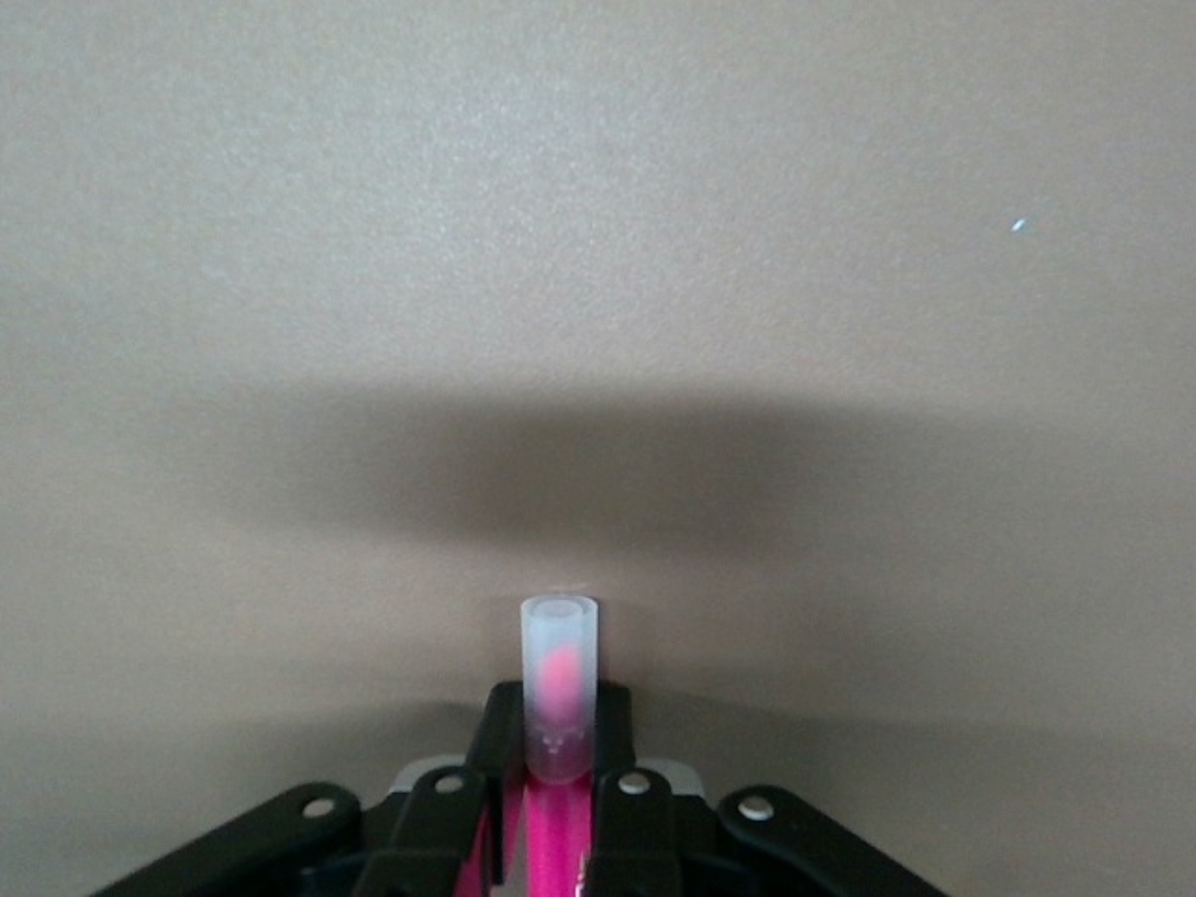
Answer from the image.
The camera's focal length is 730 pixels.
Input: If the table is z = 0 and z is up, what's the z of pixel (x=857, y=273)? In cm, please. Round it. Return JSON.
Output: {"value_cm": 0}
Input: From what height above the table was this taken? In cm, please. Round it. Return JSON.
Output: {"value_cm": 14}
